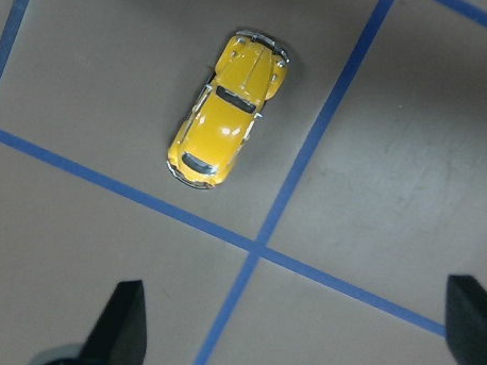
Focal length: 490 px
Question: Please check if the car's width goes beyond 6 centimeters. Yes or no?
Answer: no

Question: Length of the car (longest side)? Tell me briefly.
Answer: Best guess, 12.6 centimeters.

Question: what depth is the car at
Answer in a sentence.
Answer: It's roughly 34.3 centimeters from the lens.

